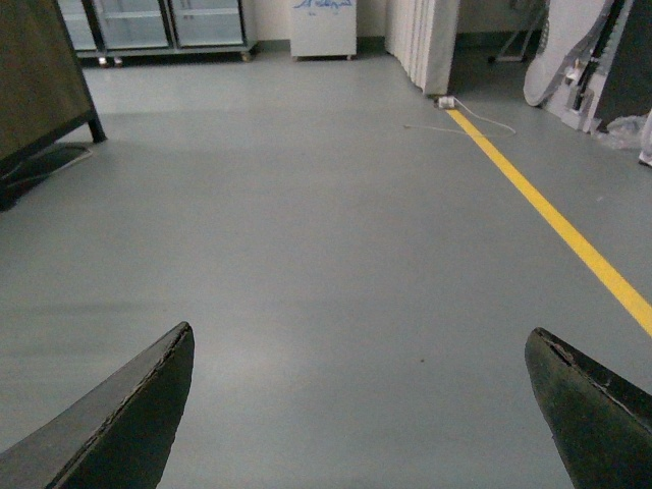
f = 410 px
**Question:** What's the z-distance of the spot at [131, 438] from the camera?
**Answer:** About 2.9 inches

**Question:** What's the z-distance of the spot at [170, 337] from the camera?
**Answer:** About 3.5 inches

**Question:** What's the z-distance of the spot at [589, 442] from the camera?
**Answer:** About 3.1 inches

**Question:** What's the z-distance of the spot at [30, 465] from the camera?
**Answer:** About 2.3 inches

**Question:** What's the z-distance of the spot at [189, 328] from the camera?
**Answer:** About 3.8 inches

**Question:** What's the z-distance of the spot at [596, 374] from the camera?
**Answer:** About 3.1 inches

